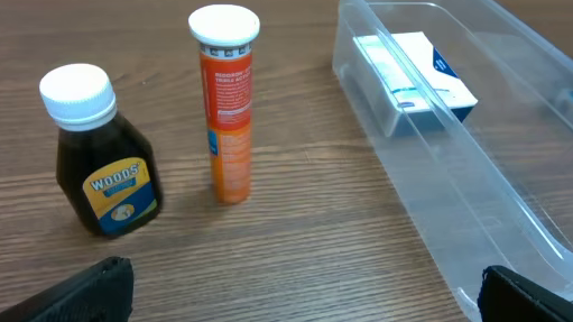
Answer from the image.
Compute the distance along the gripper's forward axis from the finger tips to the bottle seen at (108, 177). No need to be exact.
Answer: ~10 cm
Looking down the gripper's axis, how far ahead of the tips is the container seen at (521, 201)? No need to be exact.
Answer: ~7 cm
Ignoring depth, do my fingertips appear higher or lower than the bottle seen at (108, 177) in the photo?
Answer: lower
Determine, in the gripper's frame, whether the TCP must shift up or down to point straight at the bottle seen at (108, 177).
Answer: down
